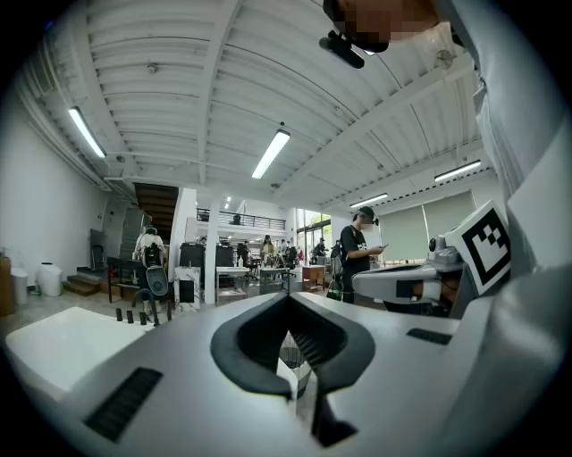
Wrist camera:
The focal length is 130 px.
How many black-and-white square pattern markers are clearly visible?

One black-and-white square marker is clearly visible.

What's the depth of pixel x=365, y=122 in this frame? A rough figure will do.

1.3 m.

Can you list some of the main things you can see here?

Black gripper jaws, people, tables, ceiling lights, a staircase, a black-and-white square marker

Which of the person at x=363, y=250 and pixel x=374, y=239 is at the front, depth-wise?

The person at x=363, y=250.

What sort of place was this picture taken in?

It was taken in a large, bright indoor workshop or lab with a high white ceiling.

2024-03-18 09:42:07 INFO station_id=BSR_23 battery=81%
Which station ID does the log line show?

The log line shows the station ID BSR_23.

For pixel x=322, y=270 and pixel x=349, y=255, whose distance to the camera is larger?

Pixel x=322, y=270.

